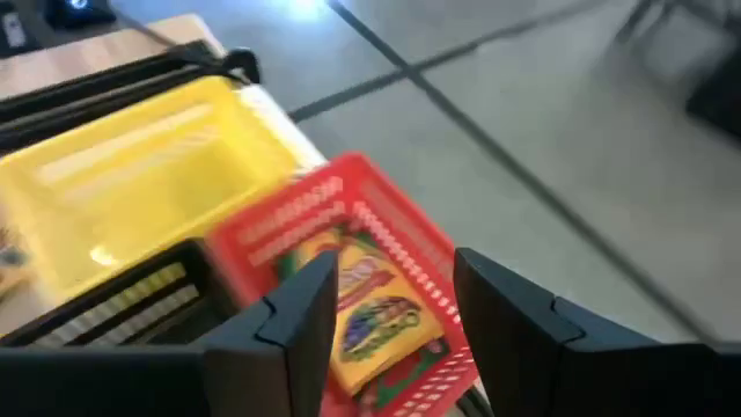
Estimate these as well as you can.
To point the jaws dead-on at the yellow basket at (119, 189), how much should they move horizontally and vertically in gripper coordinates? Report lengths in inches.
7.6 inches left, 1.2 inches down

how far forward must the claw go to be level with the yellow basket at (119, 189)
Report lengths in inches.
roughly 6.5 inches

